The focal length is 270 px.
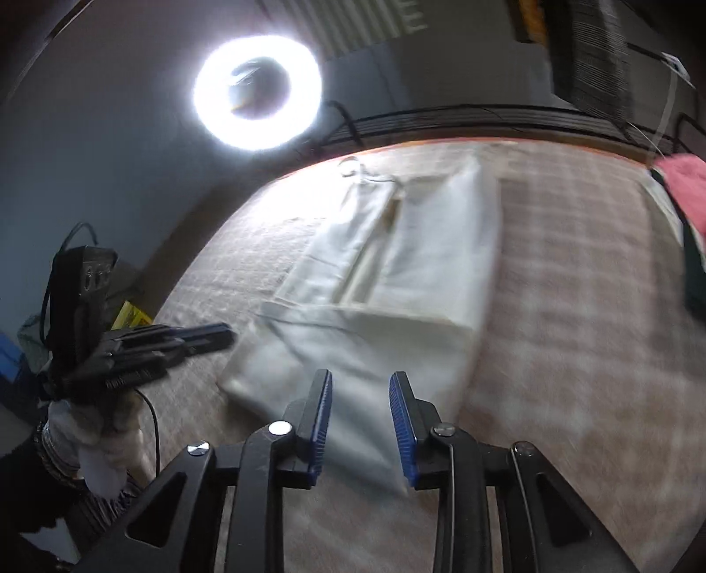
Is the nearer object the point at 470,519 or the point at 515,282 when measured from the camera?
the point at 470,519

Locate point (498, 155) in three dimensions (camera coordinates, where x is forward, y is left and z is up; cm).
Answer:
(26.2, -17.5, 18.2)

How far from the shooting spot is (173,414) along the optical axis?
22.7 cm

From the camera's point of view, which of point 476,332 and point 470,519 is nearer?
point 470,519

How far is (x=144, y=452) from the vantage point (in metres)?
0.210

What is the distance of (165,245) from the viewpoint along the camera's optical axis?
166.5 centimetres

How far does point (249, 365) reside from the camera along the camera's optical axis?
0.690ft

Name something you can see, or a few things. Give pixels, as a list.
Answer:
- ring light (257, 93)
- grey-blue wall (88, 132)

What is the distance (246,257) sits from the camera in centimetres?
34.6

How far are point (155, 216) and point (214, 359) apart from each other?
1975 millimetres

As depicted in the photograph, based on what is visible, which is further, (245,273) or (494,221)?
(245,273)

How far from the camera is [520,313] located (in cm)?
14.9

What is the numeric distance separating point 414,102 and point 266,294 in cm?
131.7

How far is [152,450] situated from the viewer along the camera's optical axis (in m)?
0.208

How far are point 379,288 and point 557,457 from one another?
0.556ft

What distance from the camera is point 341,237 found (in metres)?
0.262

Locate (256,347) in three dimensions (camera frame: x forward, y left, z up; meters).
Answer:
(0.220, 0.084, -0.037)

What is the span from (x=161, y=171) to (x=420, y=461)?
7.304 feet
